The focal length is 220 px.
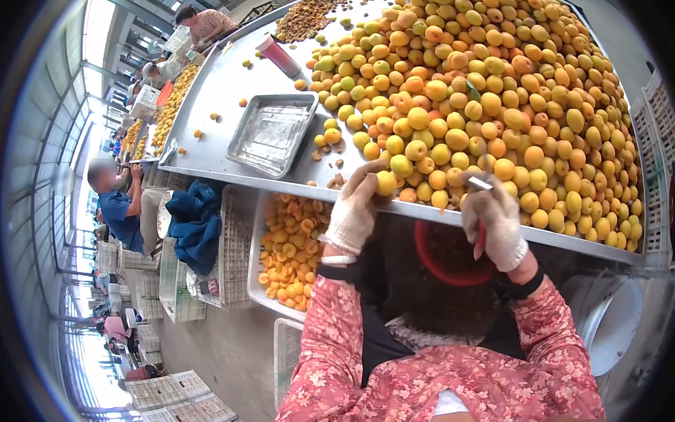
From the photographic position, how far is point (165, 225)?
1145 millimetres

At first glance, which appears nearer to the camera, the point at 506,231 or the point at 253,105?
the point at 506,231

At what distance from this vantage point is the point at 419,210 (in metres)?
0.389

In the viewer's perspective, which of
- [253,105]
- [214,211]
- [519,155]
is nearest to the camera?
[519,155]

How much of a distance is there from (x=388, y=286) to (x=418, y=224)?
333 millimetres

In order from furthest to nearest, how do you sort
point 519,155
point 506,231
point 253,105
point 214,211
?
point 214,211, point 253,105, point 519,155, point 506,231

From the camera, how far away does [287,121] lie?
0.631 metres

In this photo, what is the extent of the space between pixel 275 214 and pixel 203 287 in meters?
0.439

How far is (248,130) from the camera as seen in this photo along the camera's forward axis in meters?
0.724

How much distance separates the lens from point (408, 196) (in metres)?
0.425

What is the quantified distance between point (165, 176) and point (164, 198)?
690 millimetres

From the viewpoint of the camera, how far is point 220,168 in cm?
77.4

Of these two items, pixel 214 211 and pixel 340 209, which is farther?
pixel 214 211

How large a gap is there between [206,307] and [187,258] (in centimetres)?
75.5

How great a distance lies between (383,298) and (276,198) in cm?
55.1

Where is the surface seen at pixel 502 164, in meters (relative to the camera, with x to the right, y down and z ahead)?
(0.290, -0.084, 0.309)

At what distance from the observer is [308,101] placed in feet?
1.876

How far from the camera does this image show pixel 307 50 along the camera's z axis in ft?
2.264

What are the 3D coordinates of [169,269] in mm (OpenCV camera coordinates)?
(-1253, 429, 1270)

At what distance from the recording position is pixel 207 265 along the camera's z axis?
30.00 inches

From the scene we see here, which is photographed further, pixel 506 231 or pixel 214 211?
pixel 214 211

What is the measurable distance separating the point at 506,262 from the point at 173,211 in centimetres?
103.2

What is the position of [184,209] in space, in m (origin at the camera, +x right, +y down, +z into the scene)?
(-0.608, -0.008, 0.730)
